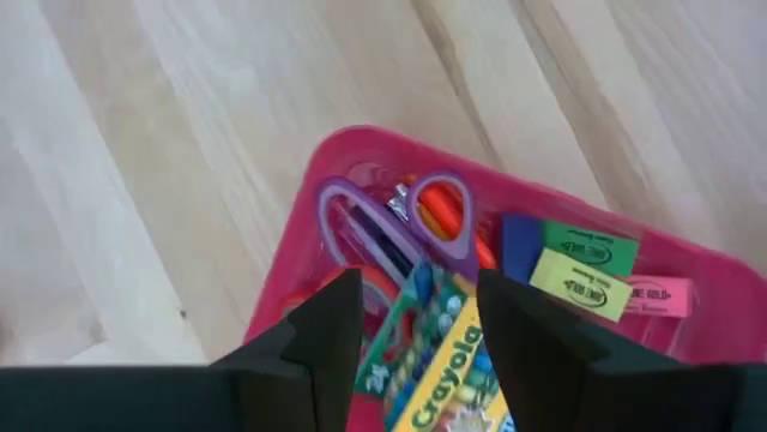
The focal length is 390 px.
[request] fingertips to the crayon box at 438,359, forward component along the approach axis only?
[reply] 3.1 cm
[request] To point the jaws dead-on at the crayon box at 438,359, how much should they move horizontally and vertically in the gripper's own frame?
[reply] 1.0 cm to the right, 5.1 cm down
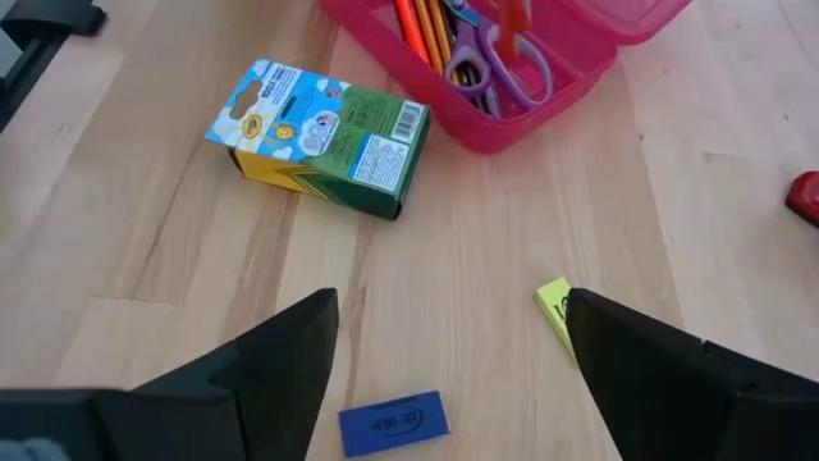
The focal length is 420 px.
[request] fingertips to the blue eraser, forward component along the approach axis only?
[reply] 5.6 cm
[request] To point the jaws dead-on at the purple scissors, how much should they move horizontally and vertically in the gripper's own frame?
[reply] 4.8 cm to the right, 6.3 cm up
